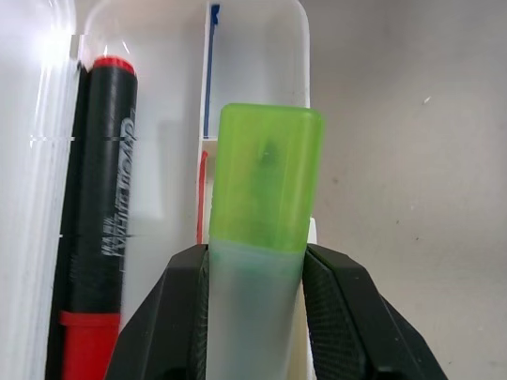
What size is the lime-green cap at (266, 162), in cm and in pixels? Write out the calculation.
Actual size ≈ 3.4 cm
Opposite edges: (258, 246), (273, 106)
Size in the image = √((273 − 258)² + (246 − 106)²) = 141 px
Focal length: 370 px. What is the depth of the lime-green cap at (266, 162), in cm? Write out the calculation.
Distance = focal length × actual size / size in the image = 370 × 3.4 / 141 = 8.9 cm
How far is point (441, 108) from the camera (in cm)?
16.3
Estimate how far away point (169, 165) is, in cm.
14.0
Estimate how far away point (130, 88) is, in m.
0.134
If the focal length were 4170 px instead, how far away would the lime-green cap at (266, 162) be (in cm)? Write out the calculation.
Distance = focal length × actual size / size in the image = 4170 × 3.4 / 141 = 100.6 cm
